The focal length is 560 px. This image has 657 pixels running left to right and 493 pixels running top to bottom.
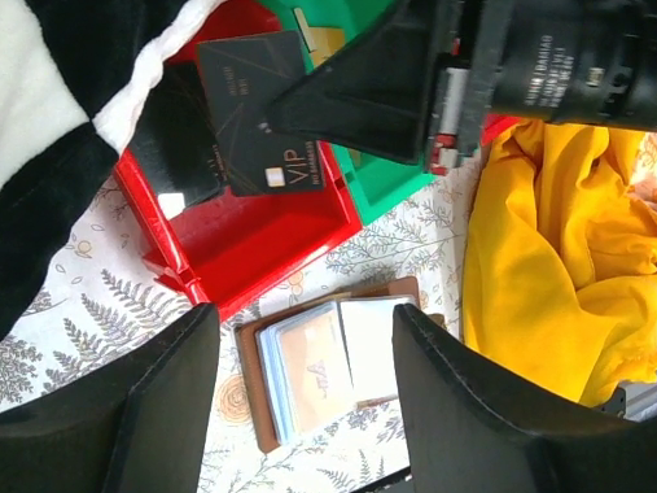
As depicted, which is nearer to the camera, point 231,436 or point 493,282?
point 231,436

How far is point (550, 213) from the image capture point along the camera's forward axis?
50.2cm

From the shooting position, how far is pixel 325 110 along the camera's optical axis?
0.268 m

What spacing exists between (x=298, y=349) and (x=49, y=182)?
24.2 centimetres

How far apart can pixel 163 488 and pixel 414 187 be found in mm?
313

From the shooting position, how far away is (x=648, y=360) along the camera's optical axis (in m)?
0.634

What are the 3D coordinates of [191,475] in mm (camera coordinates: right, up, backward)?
(-28, -47, -114)

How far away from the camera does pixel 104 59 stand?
0.213 meters

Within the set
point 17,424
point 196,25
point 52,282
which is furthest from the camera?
point 52,282

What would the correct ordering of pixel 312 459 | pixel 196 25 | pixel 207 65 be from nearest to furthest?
1. pixel 196 25
2. pixel 207 65
3. pixel 312 459

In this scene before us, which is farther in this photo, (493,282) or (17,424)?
(493,282)

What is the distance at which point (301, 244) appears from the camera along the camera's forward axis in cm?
35.2

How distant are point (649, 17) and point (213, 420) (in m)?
0.356

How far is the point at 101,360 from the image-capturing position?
35.8cm

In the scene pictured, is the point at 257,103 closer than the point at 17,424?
No

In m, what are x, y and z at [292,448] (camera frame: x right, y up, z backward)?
(-0.029, -0.161, -0.446)

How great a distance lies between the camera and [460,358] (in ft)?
0.333

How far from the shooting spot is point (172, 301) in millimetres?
380

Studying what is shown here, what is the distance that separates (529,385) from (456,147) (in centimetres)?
16.8

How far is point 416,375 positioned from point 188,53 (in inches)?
11.90

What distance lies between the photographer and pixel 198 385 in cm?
11.9

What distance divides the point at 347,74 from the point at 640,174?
43.2cm

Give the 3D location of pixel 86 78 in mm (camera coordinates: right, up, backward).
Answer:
(-94, 65, -211)
